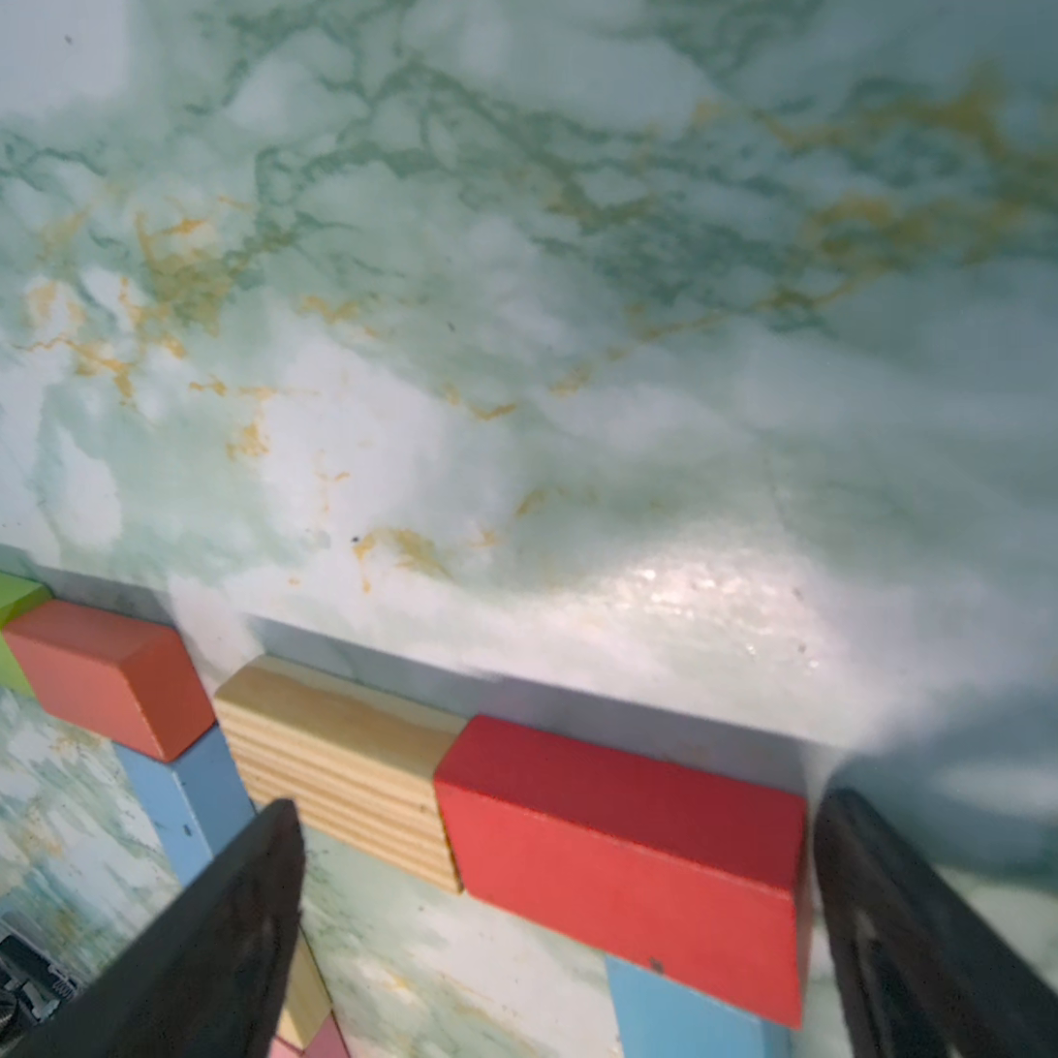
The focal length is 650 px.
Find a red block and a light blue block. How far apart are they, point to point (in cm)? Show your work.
Red block: pixel (641, 854), depth: about 9.5 cm
Light blue block: pixel (674, 1023), depth: about 11.1 cm
Difference in the image plane: about 3.6 cm
Depth difference = 11.1 - 9.5 = 1.6 cm
Total distance = sqrt(difference in the image plane^2 + depth difference^2) = sqrt(3.6^2 + 1.6^2) = 3.9 cm
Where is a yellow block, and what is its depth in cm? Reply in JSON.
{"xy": [331, 745], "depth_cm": 12.2}
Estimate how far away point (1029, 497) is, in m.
0.069
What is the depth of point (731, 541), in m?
0.086
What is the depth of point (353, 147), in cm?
8.8
